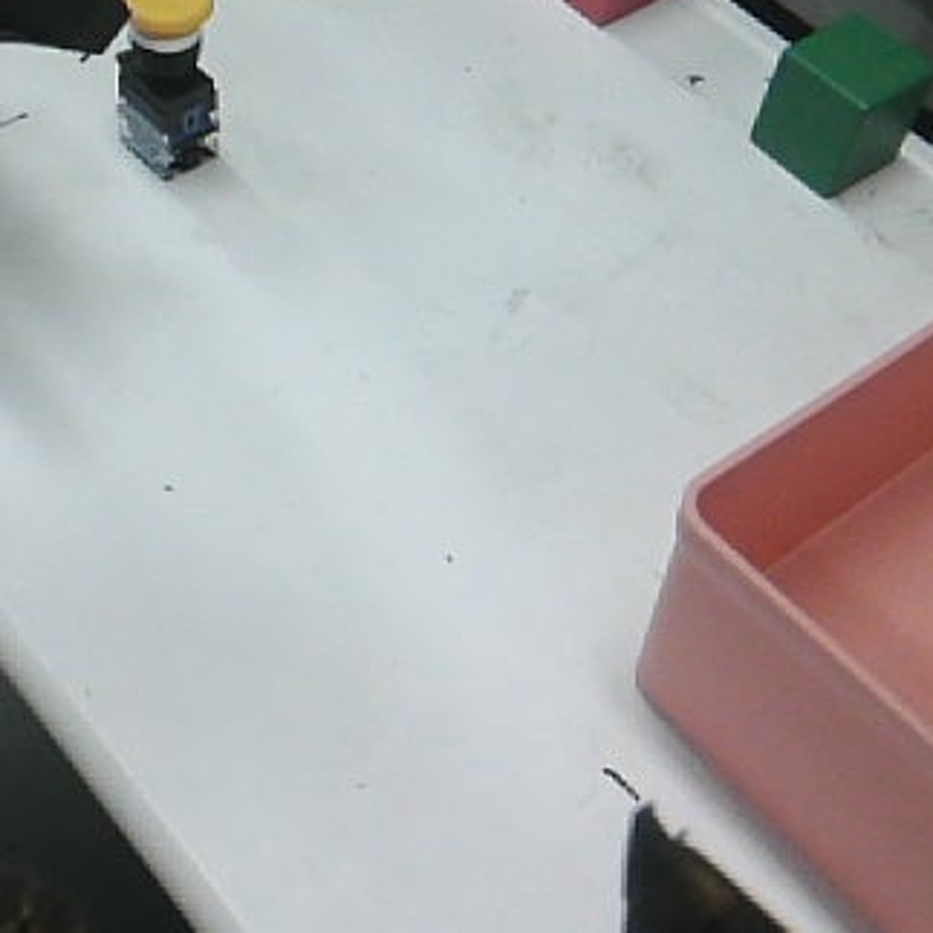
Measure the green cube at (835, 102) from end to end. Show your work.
Physical size ~ 6.3 cm
Edges: (774, 72), (903, 137)
Apparent size = sqrt((903 - 774)**2 + (137 - 72)**2) = 144 px
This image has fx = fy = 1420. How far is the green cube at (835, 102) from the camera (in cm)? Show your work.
Distance = focal length * physical size / apparent size = 1420 * 6.3 / 144 = 62.1 cm
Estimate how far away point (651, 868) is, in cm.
10.8
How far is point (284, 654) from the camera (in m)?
0.485
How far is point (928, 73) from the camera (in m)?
0.597
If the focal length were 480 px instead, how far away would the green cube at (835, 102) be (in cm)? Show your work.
Distance = focal length * physical size / apparent size = 480 * 6.3 / 144 = 21.0 cm
